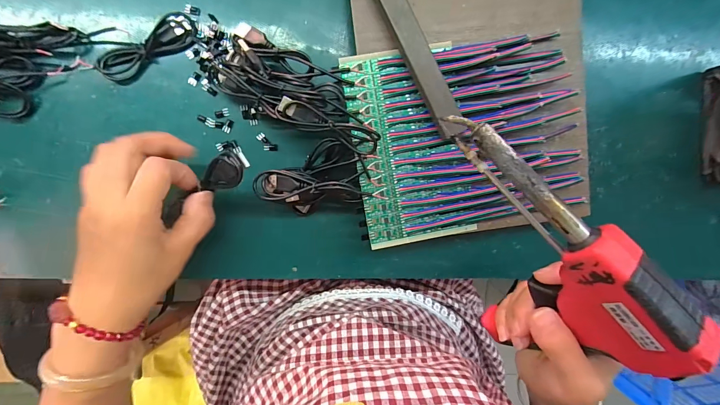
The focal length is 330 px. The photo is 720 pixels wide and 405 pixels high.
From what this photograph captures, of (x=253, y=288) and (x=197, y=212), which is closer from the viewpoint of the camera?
(x=197, y=212)

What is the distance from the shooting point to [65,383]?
0.772ft

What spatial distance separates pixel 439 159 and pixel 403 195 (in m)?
0.045

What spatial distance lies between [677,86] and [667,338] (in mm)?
311

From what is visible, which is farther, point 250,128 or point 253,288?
point 253,288

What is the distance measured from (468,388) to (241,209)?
239mm

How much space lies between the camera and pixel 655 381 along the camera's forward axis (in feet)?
2.537

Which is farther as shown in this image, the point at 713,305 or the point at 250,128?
the point at 713,305

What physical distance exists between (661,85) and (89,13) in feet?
1.792

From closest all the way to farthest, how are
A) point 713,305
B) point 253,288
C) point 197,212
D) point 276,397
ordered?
1. point 197,212
2. point 276,397
3. point 253,288
4. point 713,305

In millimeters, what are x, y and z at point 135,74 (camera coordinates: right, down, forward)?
(-197, -112, 292)

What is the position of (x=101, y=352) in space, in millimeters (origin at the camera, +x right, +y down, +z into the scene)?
(-182, 106, 235)

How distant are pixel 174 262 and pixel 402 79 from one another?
0.233m

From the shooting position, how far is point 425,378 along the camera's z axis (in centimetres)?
24.5

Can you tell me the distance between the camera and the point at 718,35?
342 mm

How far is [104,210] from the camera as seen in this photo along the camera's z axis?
0.218m

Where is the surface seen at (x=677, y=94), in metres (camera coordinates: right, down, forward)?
(0.328, -0.112, 0.344)

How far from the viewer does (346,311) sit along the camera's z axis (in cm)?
35.8

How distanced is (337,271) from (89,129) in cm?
25.4

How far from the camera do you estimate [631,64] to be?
33.6cm

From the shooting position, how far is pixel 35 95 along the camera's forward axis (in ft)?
0.938

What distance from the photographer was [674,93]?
0.344 m

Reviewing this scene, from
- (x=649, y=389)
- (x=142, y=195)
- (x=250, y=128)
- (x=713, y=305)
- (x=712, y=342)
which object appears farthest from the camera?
(x=713, y=305)
